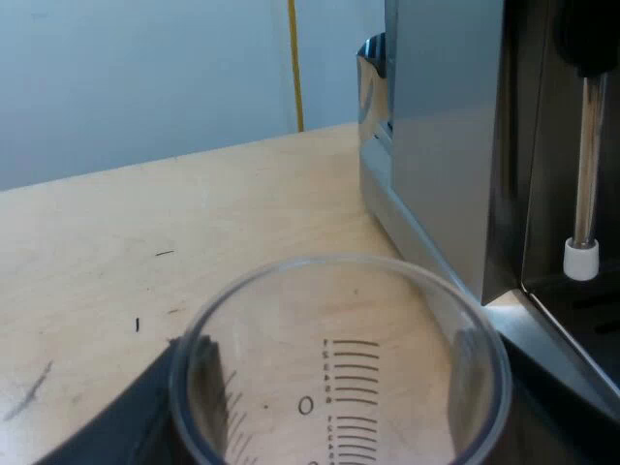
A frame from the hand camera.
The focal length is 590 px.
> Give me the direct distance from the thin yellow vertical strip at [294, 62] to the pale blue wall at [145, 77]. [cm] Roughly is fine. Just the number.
25
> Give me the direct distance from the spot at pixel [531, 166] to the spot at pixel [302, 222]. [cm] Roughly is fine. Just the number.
21
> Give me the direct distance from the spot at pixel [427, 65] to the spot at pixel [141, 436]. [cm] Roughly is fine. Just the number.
24
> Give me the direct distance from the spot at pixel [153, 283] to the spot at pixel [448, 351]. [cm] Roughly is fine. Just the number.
30
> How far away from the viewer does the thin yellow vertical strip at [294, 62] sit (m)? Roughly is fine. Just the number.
1.00
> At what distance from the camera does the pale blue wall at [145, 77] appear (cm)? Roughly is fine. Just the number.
95
